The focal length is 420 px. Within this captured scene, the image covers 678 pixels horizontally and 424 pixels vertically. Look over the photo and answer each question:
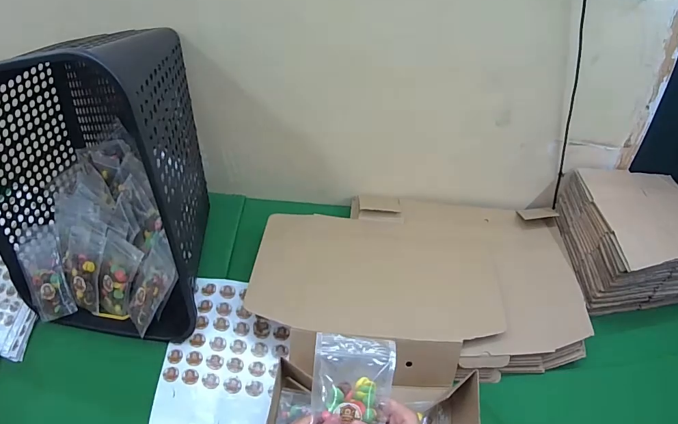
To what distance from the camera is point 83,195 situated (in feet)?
2.541

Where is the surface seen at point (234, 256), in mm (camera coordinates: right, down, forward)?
(-228, 101, 898)

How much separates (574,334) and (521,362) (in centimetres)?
12.5

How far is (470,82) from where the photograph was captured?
0.790m

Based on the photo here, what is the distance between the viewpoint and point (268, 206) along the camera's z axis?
3.450ft

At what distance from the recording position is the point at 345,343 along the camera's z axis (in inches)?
19.30

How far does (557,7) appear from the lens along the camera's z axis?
0.653 m

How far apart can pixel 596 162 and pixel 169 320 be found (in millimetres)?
1044

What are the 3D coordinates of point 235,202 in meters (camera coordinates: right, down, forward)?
(-0.255, -0.023, 1.014)

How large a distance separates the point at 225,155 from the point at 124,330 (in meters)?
0.469

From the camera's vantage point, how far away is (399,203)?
100.3cm

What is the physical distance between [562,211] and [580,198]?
0.242 feet

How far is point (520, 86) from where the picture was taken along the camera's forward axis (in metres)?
0.787

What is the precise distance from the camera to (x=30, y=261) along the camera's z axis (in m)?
0.719

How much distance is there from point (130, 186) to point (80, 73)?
28.4 centimetres

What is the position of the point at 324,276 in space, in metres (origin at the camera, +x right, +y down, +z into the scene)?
(-0.027, 0.124, 0.802)

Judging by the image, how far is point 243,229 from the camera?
95.7cm

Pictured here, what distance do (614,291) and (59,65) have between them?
133.4cm
